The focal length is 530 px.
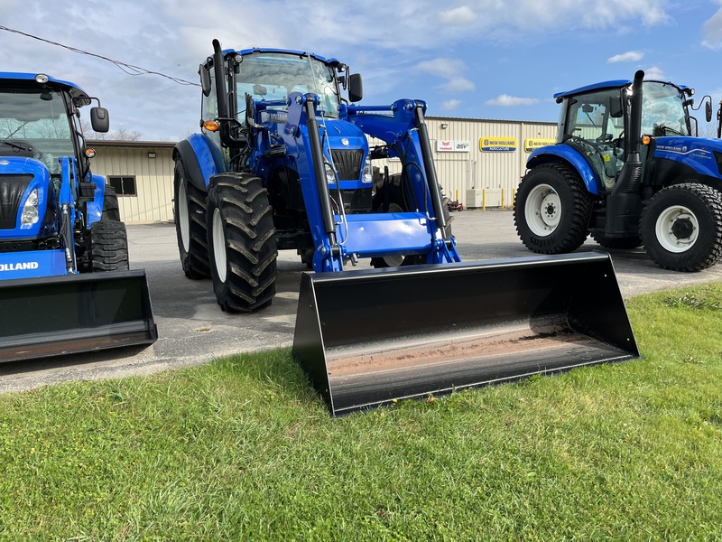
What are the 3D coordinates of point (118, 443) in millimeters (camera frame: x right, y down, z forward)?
(-1128, 800, 2488)

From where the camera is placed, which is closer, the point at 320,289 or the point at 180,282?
the point at 320,289

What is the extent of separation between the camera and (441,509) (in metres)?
2.02

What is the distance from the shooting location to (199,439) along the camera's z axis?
253cm

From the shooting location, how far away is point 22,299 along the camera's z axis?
12.1 ft

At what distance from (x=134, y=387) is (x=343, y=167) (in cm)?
261

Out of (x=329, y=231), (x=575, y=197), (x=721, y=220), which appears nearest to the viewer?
(x=329, y=231)

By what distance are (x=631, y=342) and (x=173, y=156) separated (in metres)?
5.99

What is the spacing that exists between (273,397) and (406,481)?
103 cm

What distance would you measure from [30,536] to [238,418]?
1.00 m

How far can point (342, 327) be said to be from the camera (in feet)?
10.9

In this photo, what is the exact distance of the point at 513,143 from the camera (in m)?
26.5

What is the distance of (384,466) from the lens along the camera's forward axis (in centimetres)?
230

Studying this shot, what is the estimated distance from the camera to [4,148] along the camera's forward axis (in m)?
4.97

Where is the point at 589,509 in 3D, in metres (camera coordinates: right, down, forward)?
(0.87, 0.90, 2.03)

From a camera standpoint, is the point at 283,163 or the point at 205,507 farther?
the point at 283,163

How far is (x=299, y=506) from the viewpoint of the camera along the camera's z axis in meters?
2.05

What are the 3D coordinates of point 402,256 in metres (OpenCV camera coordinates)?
(0.47, -0.16, 6.02)

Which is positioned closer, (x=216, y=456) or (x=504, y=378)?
(x=216, y=456)

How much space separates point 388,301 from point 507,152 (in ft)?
81.7

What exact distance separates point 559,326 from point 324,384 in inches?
76.4

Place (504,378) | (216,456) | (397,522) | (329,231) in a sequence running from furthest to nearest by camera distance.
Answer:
1. (329,231)
2. (504,378)
3. (216,456)
4. (397,522)

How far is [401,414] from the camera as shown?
9.10ft
